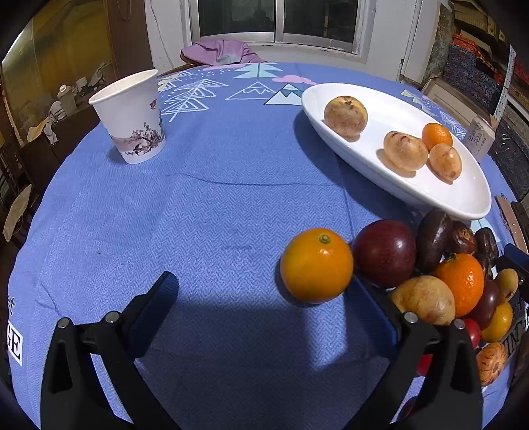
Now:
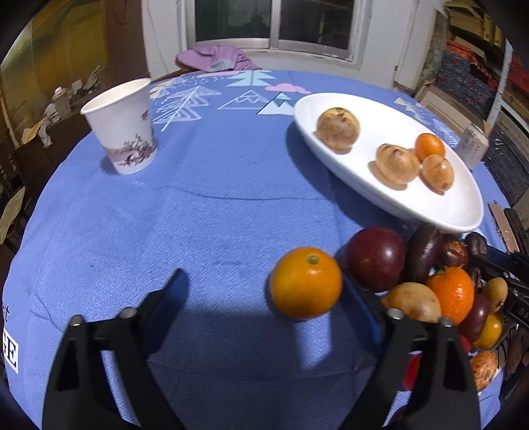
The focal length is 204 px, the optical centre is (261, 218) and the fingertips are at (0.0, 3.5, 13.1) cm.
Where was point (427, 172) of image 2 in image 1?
[435, 160]
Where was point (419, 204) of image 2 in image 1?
[428, 190]
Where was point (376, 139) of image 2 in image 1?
[383, 129]
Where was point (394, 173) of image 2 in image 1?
[402, 160]
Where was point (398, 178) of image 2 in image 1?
[406, 165]
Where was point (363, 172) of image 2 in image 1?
[371, 157]
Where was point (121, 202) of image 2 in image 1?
[129, 190]
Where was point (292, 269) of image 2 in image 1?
[303, 250]
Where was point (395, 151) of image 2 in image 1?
[402, 138]
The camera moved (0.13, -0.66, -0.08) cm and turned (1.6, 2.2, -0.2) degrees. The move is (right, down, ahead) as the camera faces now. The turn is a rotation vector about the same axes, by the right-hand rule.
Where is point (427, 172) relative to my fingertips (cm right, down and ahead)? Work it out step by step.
In image 1: (435, 160)
Lens distortion: too large to triangulate
Estimated depth ≈ 16.4 cm
Right of the camera ≈ 18.2 cm
Down from the camera ≈ -5.0 cm
From the fingertips = (right, down, depth) - fingertips = (18.2, -5.0, 16.4) - (0.0, 3.5, 13.1) = (18.2, -8.5, 3.3) cm
Between the fingers? no
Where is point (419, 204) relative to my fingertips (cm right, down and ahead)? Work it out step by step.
In image 1: (428, 190)
Lens distortion: too large to triangulate
Estimated depth ≈ 15.4 cm
Right of the camera ≈ 15.4 cm
Down from the camera ≈ -1.3 cm
From the fingertips = (right, down, depth) - fingertips = (15.4, -1.3, 15.4) - (0.0, 3.5, 13.1) = (15.4, -4.8, 2.3) cm
Between the fingers? no
